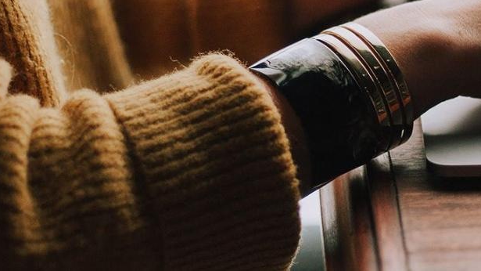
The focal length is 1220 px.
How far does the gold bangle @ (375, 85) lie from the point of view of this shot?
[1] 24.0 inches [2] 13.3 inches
1
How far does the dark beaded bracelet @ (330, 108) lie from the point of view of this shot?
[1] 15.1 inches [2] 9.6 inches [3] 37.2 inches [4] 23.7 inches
4
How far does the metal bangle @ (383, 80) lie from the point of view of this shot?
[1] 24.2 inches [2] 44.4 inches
1
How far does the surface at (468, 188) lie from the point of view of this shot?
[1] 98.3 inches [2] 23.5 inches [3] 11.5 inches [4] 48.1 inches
2
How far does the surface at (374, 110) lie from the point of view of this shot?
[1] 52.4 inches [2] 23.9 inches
2
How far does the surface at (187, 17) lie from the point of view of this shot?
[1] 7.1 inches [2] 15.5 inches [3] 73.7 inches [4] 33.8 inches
4
